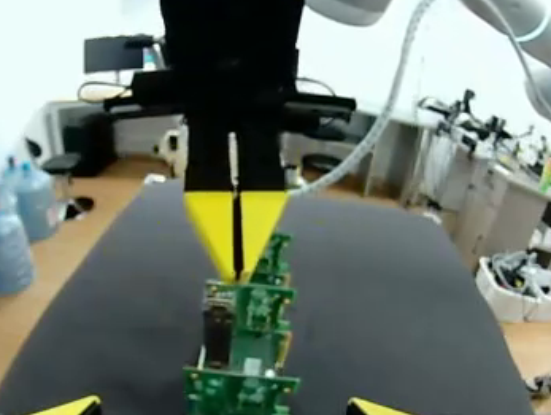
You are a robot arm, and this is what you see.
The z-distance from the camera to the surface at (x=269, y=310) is 0.24 m.
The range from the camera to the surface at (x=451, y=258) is 0.62 m.
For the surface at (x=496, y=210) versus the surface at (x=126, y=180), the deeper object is the surface at (x=126, y=180).
